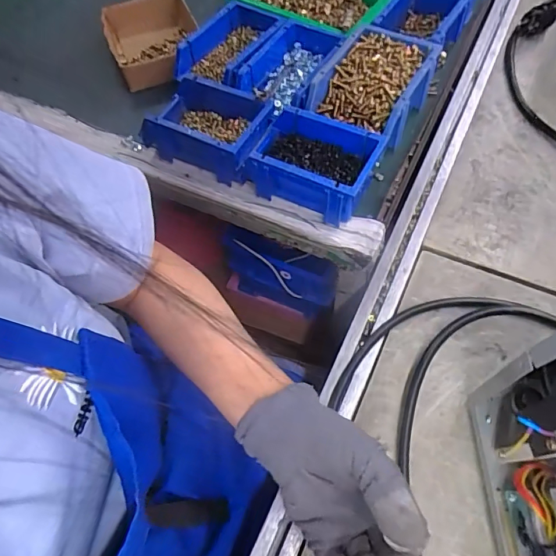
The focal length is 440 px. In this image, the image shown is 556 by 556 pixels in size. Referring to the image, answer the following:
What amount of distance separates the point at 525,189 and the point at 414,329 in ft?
0.842

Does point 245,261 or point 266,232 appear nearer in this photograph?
point 266,232

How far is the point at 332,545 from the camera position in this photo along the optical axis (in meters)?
0.297

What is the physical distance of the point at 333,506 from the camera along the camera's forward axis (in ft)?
0.987

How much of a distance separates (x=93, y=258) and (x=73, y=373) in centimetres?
7.4

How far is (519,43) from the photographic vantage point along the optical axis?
71.6 cm

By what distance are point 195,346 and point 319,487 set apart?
5.68 inches

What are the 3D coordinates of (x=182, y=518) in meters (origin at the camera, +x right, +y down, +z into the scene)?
(-0.092, 0.232, 0.429)

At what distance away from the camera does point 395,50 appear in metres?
0.592

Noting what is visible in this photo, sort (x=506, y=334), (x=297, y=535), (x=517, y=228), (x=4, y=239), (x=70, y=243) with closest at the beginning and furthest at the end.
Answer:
(x=4, y=239), (x=70, y=243), (x=297, y=535), (x=506, y=334), (x=517, y=228)

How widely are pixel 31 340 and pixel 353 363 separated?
343 millimetres

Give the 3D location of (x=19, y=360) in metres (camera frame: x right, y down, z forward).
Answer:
(-0.131, 0.042, 0.225)

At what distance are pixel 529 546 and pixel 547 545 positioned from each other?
1.4 cm

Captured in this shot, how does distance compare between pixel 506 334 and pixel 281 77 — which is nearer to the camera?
pixel 506 334

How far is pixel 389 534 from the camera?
25.9 centimetres

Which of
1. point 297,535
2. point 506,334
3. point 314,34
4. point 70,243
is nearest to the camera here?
point 70,243

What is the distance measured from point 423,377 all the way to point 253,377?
0.227 meters

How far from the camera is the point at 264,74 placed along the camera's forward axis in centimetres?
66.5

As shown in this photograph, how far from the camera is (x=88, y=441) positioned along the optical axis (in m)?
0.276

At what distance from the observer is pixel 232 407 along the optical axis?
13.54 inches

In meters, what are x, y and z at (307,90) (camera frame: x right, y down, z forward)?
(0.039, -0.245, 0.581)

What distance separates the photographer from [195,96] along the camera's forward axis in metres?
0.615
